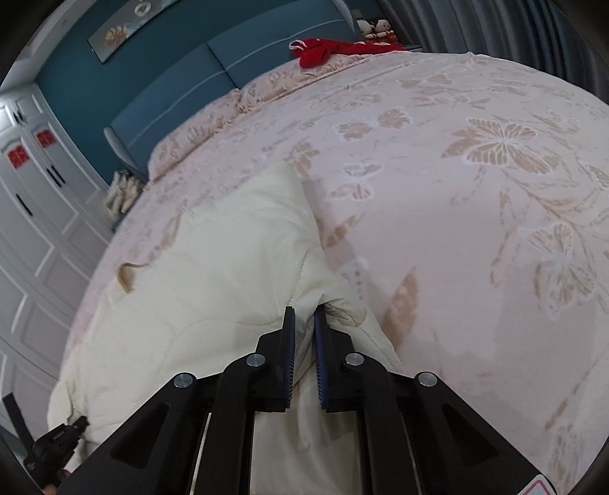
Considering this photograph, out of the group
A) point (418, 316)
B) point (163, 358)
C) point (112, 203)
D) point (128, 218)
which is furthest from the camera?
point (112, 203)

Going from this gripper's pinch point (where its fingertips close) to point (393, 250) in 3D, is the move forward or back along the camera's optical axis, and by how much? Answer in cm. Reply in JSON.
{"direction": "forward", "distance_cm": 2.6}

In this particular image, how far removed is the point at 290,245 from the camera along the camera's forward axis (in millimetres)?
164

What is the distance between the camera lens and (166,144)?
104.9cm

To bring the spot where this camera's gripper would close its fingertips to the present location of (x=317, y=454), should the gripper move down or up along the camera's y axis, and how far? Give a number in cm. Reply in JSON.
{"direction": "down", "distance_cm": 6.1}

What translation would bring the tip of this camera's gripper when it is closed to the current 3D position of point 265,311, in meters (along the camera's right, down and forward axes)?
(-0.029, 0.001, 0.025)

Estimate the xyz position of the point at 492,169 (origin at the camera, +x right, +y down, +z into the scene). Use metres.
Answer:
(0.168, -0.078, 0.153)

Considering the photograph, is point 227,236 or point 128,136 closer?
point 227,236

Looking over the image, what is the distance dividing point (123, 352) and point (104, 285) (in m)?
0.435

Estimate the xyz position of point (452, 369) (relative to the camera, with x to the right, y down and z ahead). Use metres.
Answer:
(0.073, 0.057, 0.091)

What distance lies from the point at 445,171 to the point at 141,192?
1869mm

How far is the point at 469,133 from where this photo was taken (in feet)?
0.653

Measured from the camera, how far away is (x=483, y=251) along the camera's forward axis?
11.9 centimetres

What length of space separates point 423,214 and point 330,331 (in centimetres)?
12.0

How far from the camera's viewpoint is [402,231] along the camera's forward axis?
162mm

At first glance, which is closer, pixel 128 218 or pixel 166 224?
pixel 166 224

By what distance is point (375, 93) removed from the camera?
417 mm

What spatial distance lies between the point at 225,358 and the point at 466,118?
0.378m

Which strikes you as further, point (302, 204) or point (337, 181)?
point (337, 181)

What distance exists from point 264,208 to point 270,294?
3.59 inches

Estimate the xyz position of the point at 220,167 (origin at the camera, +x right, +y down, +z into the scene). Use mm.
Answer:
(-205, -211, 514)

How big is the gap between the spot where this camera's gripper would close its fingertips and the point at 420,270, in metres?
0.076

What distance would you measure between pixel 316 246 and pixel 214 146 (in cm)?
83.8

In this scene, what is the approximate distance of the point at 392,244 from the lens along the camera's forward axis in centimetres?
15.9

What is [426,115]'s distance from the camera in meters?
0.263

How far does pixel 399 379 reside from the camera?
0.073 metres

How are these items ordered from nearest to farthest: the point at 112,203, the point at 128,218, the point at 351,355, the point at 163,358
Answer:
the point at 351,355, the point at 163,358, the point at 128,218, the point at 112,203
